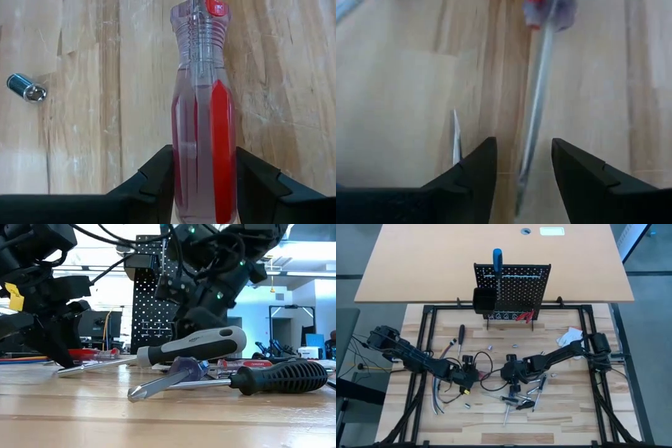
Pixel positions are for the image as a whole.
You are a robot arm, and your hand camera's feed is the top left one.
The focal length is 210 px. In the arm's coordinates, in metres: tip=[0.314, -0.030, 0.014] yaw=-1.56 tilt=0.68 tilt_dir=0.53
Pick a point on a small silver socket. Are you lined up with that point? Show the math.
Small silver socket: at (25, 87)
Going straight down, the gripper lands at: (202, 156)
Gap right in the image ≈ -0.135 m
Gap up in the image ≈ 0.054 m
Image right, in the arm's axes = (cos(yaw), sin(yaw)) = (cos(-1.56), sin(-1.56)) = (0.011, -1.000)
Image up, in the arm's axes = (-sin(yaw), cos(yaw)) = (1.000, 0.011)
Move = gap right × image right + gap up × image up = -0.135 × (0.011, -1.000) + 0.054 × (1.000, 0.011) = (0.053, 0.136) m
New position = tip + move = (0.314, -0.030) + (0.053, 0.136) = (0.367, 0.106) m
Distance to move = √(0.053² + 0.136²) = 0.146 m
Lined up (within 0.02 m)? 0.146 ≥ 0.02, so no
